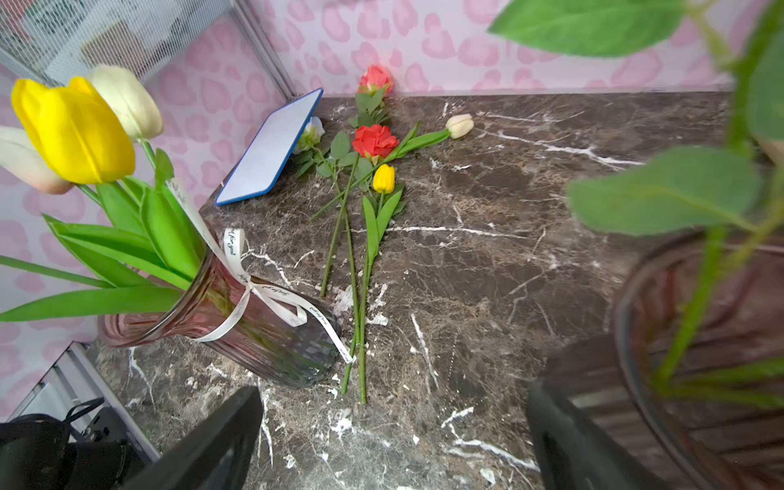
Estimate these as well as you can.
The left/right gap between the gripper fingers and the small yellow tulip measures 12 mm left.
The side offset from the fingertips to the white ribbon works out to 114 mm left.
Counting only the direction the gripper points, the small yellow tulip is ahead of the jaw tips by 382 mm.
